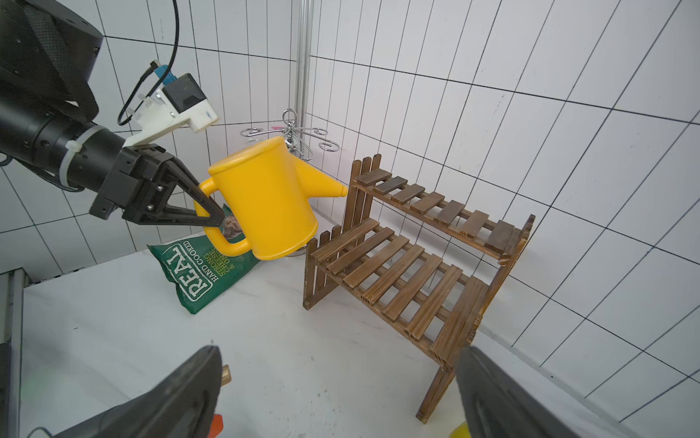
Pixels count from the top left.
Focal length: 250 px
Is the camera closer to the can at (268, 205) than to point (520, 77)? Yes.
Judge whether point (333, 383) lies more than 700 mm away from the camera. No.
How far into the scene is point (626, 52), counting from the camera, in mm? 351 mm.
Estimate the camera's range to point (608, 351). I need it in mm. 453 mm.
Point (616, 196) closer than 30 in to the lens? Yes.
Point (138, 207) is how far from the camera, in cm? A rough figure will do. 24 cm.
